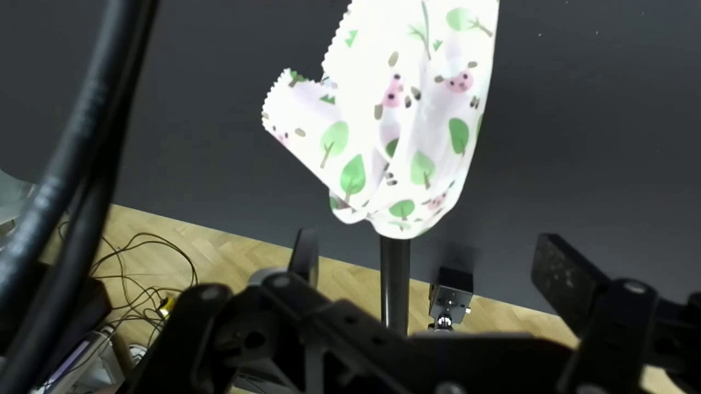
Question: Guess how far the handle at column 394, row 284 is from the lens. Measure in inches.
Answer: 10.8 inches from the camera.

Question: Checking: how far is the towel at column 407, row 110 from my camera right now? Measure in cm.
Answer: Maybe 16.0 centimetres.

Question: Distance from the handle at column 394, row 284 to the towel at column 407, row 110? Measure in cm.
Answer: Estimated: 14.9 centimetres.

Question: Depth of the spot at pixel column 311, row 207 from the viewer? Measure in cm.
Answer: It's about 54.1 centimetres away.

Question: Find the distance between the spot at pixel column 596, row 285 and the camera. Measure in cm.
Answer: About 12.4 centimetres from the camera.

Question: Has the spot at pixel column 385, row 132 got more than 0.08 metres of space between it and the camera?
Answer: Yes

